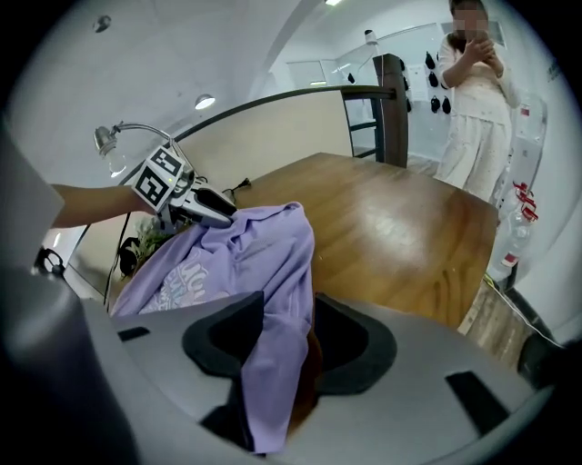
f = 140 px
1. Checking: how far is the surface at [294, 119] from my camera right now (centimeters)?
The surface at [294, 119] sits about 45.3 cm away.
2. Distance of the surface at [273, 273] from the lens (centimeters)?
It's roughly 14.6 cm from the lens.
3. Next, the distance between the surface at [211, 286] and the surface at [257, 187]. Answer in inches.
Around 13.9 in, point to point.
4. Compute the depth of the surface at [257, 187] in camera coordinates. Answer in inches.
About 17.7 in.
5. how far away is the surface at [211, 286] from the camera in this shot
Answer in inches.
It's 6.9 in away.
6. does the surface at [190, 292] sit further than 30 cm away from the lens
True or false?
False.
